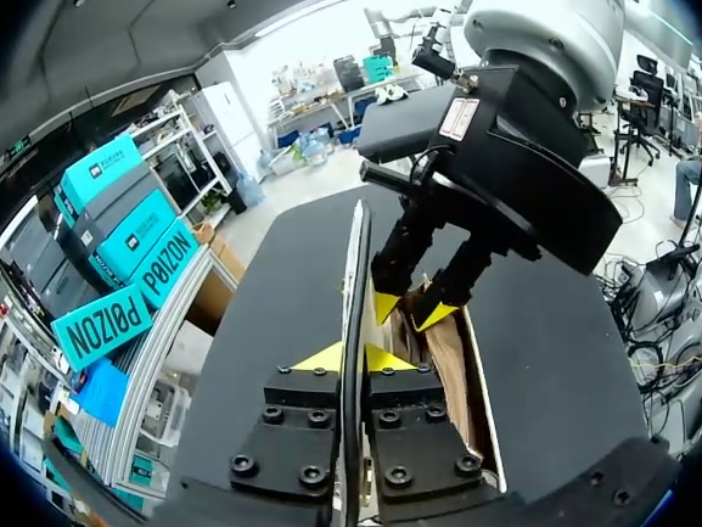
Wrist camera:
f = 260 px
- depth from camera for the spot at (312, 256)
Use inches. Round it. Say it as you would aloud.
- twenty-two inches
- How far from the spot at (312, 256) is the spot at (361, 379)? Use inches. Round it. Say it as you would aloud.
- nineteen inches
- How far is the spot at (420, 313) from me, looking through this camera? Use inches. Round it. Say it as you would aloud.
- eight inches
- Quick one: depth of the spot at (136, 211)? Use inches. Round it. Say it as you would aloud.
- twenty-six inches
